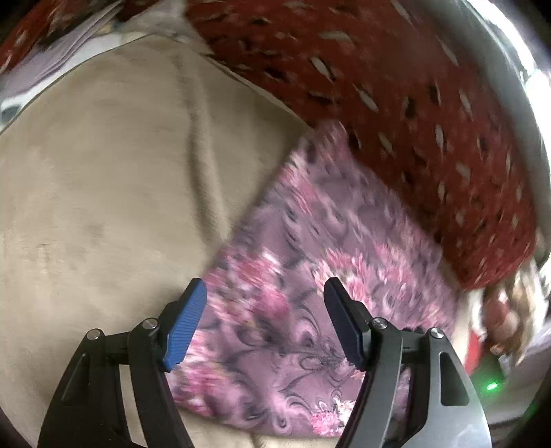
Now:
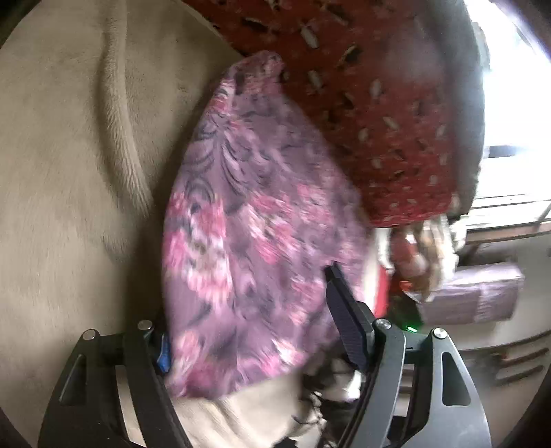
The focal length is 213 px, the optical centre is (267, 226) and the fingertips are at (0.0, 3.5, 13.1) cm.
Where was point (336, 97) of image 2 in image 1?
[408, 156]
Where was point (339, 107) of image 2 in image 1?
[414, 166]
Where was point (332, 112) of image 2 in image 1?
[408, 172]
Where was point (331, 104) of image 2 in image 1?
[405, 165]
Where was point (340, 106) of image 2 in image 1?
[413, 165]
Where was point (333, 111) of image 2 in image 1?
[409, 172]
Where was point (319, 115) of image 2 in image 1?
[397, 179]
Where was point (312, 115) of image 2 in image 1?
[391, 179]
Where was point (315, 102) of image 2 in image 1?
[392, 167]
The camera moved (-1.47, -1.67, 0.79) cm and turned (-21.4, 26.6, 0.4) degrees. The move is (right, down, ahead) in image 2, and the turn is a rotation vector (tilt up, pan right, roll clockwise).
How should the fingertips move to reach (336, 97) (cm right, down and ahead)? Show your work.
In image 1: (408, 156)
Lens distortion: too large to triangulate
Estimated depth: about 24.8 cm
Right of the camera: about 9.8 cm
Down from the camera: about -18.1 cm
Offset = (right, down, depth) - fingertips = (9.8, -18.1, 24.8) - (0.0, 3.5, 13.1) = (9.8, -21.6, 11.7) cm
Would closing now pinch that exact spot? no
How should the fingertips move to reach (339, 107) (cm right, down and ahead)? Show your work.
In image 1: (414, 166)
Lens distortion: too large to triangulate
Estimated depth: about 26.3 cm
Right of the camera: about 10.6 cm
Down from the camera: about -17.4 cm
Offset = (right, down, depth) - fingertips = (10.6, -17.4, 26.3) - (0.0, 3.5, 13.1) = (10.6, -20.9, 13.2) cm
Would closing now pinch that exact spot? no
